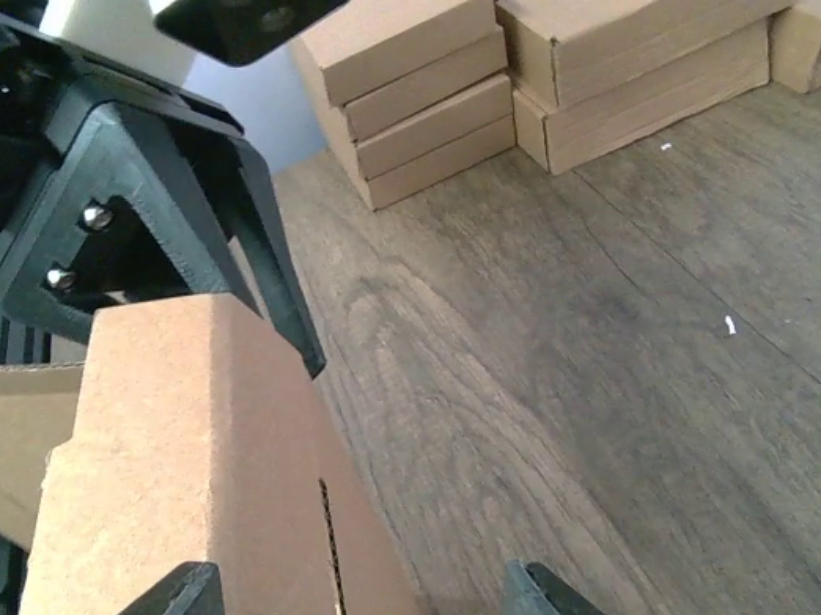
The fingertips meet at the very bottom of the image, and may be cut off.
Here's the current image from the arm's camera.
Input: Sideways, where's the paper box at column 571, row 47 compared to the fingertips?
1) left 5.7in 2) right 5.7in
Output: 2
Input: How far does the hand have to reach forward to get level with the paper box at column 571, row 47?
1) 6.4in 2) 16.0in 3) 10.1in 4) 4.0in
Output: 2
